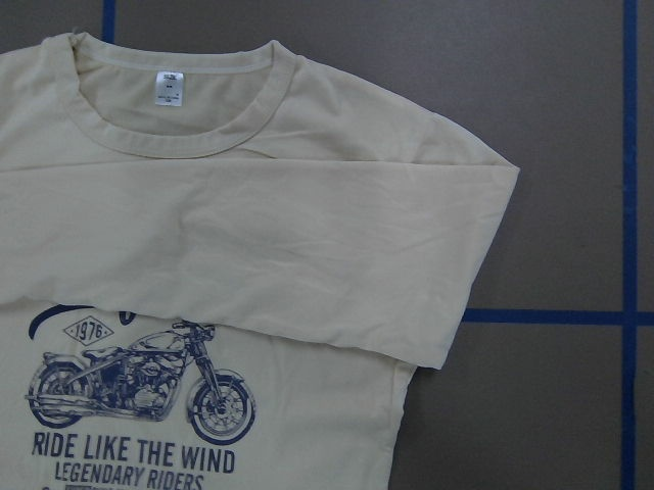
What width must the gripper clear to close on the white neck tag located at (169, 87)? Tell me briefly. Maybe 21 millimeters.
